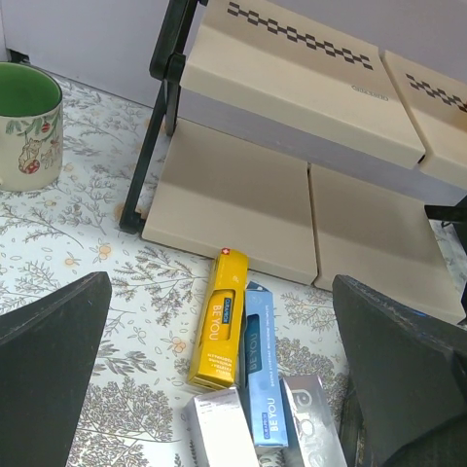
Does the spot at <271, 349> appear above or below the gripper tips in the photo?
below

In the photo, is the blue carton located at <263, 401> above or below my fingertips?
below

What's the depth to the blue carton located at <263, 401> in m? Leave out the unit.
0.355

